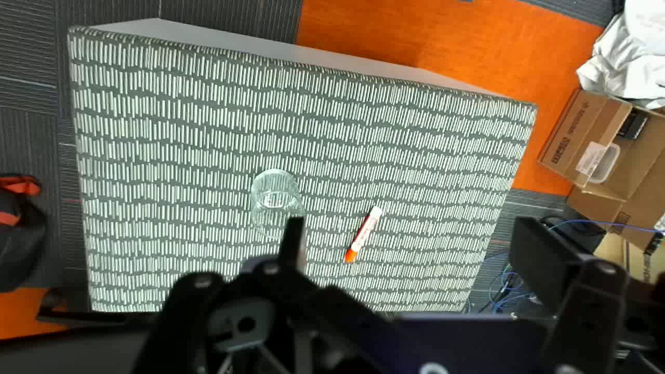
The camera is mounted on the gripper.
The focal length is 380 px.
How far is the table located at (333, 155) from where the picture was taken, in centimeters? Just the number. 64.0
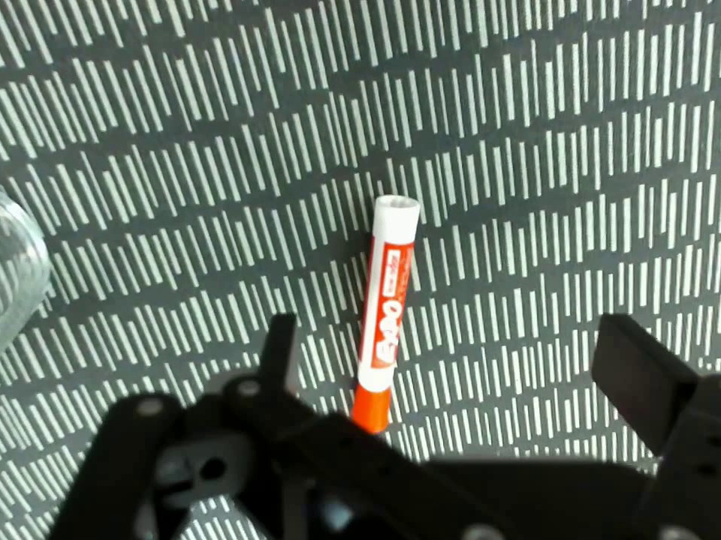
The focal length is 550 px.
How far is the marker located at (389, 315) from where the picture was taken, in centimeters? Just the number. 23.8
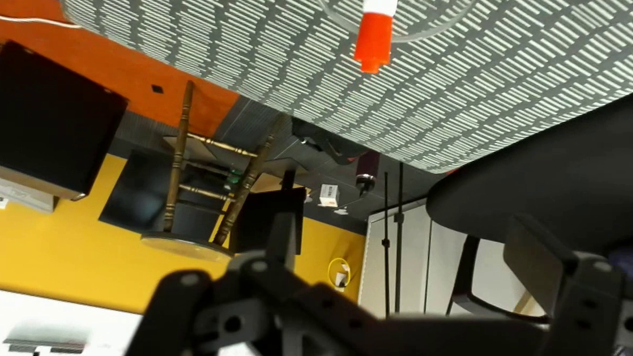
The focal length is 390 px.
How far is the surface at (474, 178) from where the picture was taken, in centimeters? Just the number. 73.1
